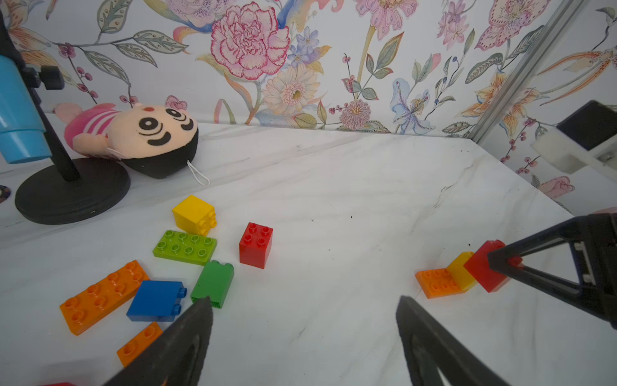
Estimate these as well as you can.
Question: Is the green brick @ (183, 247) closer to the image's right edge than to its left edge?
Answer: no

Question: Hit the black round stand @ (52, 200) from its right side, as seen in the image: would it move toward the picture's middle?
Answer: no

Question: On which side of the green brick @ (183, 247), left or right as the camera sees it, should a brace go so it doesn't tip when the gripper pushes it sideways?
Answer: left

